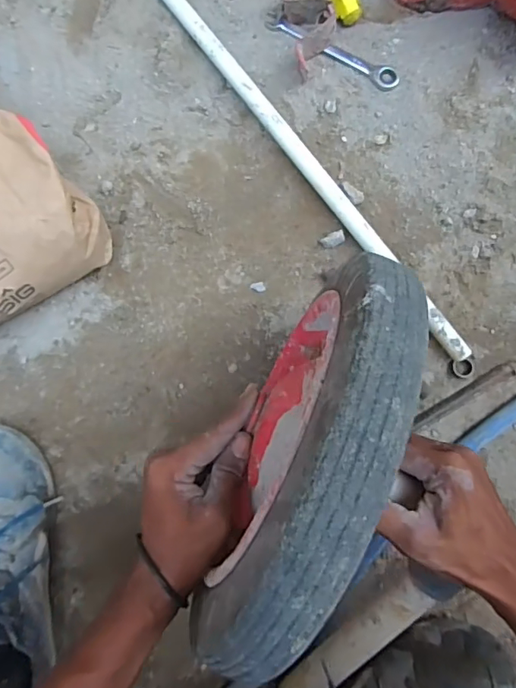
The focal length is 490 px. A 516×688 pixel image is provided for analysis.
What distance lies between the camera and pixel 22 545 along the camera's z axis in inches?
18.72

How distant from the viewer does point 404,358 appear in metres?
0.260

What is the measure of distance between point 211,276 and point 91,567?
1.094ft

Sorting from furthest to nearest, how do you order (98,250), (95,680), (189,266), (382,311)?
(189,266) > (98,250) > (95,680) > (382,311)

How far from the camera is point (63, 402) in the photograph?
529 millimetres

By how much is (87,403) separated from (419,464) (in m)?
0.343

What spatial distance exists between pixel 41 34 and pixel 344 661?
0.714 m

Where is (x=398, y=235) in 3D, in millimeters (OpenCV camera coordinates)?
(152, -122, 536)

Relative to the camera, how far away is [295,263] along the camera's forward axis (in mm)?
535

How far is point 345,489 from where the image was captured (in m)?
0.240

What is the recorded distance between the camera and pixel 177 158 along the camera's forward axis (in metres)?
0.527

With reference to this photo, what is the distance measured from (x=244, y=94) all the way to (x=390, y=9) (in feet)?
0.675

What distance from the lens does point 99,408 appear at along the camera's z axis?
532 mm

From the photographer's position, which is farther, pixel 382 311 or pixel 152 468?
pixel 152 468

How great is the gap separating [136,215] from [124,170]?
54mm

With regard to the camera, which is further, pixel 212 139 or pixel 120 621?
pixel 212 139

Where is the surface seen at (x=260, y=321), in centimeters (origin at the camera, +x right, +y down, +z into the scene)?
(0.2, -2.8, 53.5)

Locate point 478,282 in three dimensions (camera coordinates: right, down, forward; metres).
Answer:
(0.237, -0.071, 0.540)

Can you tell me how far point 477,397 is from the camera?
54.3 centimetres

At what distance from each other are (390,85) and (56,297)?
0.442 metres

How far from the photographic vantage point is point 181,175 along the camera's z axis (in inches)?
20.82

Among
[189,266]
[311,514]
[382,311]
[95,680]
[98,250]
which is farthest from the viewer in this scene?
[189,266]

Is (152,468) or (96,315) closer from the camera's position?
(152,468)
